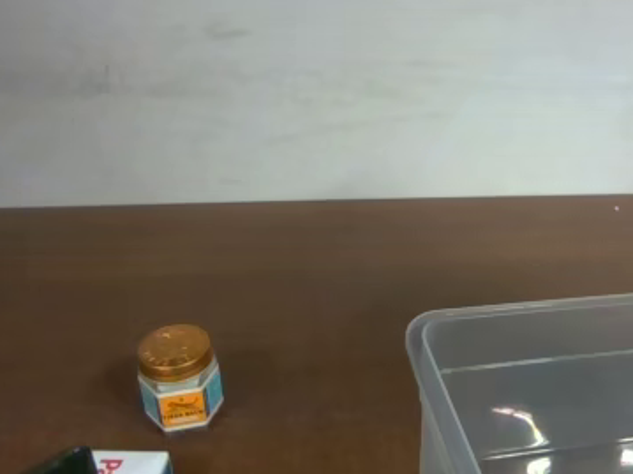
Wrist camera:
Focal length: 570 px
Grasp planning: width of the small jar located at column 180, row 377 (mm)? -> roughly 42 millimetres
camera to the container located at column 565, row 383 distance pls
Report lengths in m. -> roughly 0.30 metres
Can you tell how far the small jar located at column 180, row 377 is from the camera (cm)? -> roughly 31 centimetres
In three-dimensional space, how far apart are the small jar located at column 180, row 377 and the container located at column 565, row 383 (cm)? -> roughly 20 centimetres
